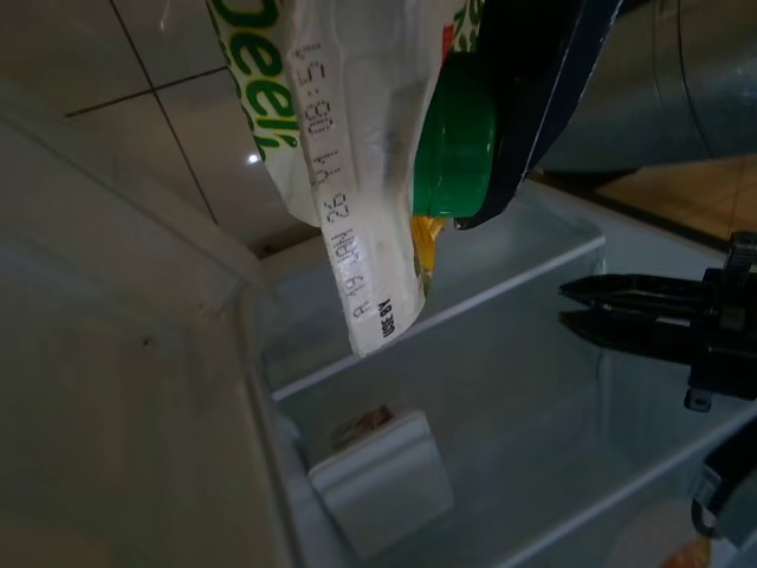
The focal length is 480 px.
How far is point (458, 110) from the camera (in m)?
0.074
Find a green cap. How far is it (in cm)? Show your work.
Location: (455, 147)
Edge pixels: (446, 217), (468, 53)
Span in the image = √((468 - 446)² + (217 - 53)²) = 165 px
Actual span ≈ 2.6 cm
Distance from the camera = focal length · actual span / span in the image = 480 · 2.6 / 165 = 7.6 cm
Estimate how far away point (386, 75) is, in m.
0.063
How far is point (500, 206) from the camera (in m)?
0.087
